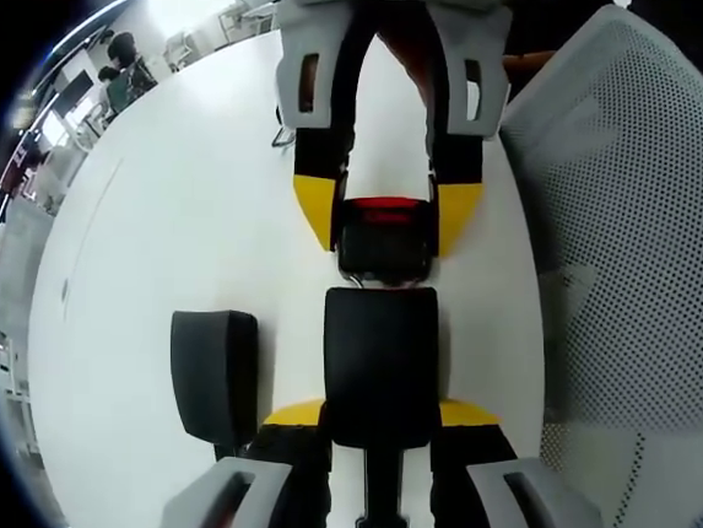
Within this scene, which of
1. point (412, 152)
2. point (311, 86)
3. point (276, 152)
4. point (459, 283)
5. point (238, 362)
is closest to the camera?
point (311, 86)

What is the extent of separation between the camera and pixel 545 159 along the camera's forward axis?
0.14 meters

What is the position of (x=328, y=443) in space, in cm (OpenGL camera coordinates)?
(-1.1, -7.1, -8.5)

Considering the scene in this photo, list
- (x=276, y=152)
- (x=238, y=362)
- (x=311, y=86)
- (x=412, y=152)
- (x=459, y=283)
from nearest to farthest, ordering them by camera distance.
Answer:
(x=311, y=86), (x=238, y=362), (x=459, y=283), (x=412, y=152), (x=276, y=152)

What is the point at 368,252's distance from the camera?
0.425ft

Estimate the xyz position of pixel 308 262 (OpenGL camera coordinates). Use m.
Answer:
(-0.026, 0.001, -0.155)

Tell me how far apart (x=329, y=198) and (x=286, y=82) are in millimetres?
58

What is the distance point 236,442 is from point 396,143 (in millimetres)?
224

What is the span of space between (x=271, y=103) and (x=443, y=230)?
9.23 inches

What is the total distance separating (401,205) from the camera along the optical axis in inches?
5.11

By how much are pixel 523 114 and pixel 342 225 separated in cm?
18.8

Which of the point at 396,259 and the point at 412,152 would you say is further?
the point at 412,152

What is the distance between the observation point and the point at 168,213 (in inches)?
7.75

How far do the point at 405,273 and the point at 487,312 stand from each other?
2.10 inches

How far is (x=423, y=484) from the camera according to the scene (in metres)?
0.10

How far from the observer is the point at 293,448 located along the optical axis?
64mm

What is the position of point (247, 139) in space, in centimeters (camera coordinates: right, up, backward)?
(-10.2, 11.8, -21.4)

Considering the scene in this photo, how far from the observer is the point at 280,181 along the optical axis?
0.18 metres

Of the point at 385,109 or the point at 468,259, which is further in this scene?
the point at 385,109

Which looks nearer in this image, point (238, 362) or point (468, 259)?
point (238, 362)

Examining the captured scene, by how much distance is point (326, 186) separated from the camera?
11.6 cm

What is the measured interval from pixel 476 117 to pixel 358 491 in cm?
19.6

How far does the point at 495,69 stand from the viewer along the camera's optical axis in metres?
0.07
